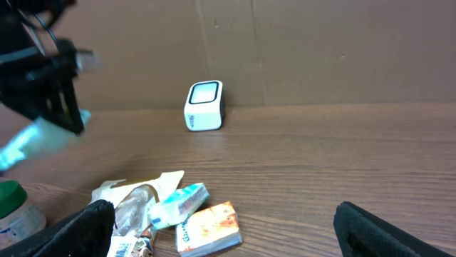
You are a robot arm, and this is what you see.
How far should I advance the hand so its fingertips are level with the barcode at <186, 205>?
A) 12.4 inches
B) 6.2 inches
B
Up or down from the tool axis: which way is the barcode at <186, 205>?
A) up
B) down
B
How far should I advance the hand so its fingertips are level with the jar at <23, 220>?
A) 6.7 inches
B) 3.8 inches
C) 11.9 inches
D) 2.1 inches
A
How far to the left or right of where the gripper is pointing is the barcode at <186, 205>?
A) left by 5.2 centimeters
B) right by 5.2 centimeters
A
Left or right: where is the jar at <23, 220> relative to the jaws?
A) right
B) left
B
